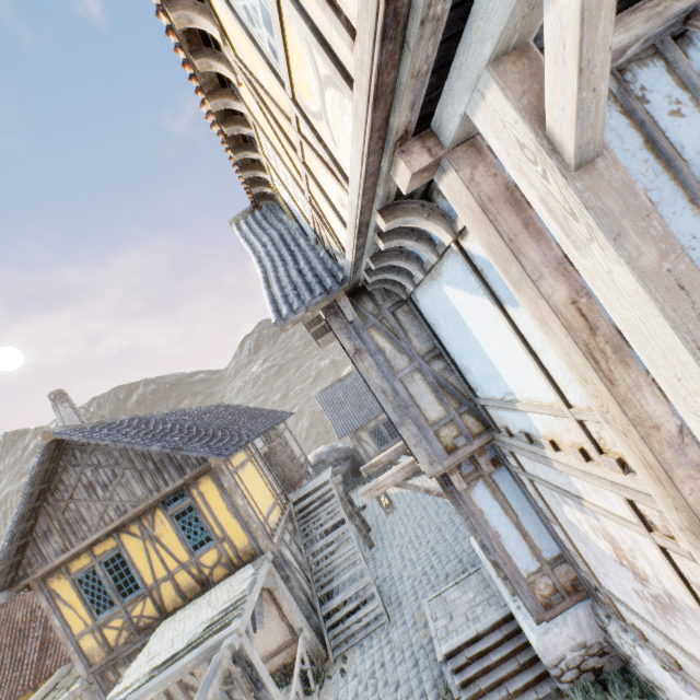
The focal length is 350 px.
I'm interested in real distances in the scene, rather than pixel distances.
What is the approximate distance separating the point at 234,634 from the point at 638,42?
951 cm

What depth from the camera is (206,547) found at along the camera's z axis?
32.0 feet

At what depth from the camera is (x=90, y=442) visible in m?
9.69

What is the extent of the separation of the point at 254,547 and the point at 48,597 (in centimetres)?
563

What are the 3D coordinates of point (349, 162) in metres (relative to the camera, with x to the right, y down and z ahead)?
(0.00, -1.35, 2.53)

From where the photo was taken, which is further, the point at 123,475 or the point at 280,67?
the point at 123,475

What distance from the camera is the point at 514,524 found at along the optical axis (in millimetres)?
5574

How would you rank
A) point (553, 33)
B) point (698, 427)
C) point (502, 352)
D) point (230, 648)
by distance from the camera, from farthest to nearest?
point (230, 648) > point (502, 352) > point (698, 427) > point (553, 33)

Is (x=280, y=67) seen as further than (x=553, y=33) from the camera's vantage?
Yes

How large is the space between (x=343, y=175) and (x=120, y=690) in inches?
404

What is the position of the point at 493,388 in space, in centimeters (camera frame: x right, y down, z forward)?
(172, 46, 418)

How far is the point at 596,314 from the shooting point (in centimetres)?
211

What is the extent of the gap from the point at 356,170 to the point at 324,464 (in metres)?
22.1

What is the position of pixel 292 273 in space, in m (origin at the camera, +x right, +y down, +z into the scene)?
(-0.89, -1.17, 5.40)

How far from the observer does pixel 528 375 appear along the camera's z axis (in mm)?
3242

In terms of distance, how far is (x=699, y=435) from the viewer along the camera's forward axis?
169cm

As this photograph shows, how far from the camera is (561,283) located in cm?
212

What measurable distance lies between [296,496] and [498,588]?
8.60 meters

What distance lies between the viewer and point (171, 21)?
3564mm

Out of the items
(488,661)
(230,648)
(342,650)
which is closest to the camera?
(488,661)

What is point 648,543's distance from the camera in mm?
3057

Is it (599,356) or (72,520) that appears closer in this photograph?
(599,356)

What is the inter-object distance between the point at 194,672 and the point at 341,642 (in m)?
3.87
